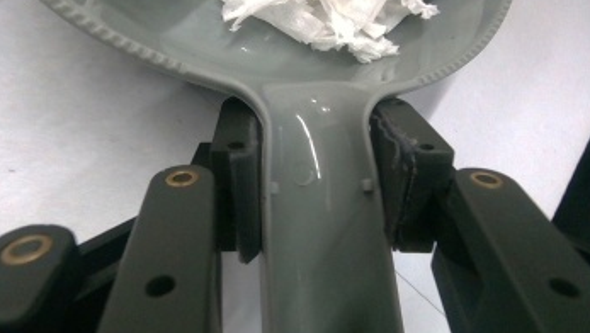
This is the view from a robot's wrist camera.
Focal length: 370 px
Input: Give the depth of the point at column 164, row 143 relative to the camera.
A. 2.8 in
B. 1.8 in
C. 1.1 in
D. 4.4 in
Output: D.
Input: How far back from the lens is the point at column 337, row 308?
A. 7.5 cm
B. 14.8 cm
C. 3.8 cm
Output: A.
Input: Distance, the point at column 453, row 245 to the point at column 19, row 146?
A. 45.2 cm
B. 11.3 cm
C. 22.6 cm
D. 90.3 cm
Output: B.
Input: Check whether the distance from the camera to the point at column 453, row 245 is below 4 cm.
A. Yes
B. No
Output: B.
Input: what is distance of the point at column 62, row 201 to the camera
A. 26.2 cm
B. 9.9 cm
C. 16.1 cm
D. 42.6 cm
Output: B.
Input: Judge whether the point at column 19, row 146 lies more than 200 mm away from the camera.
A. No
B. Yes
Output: A.
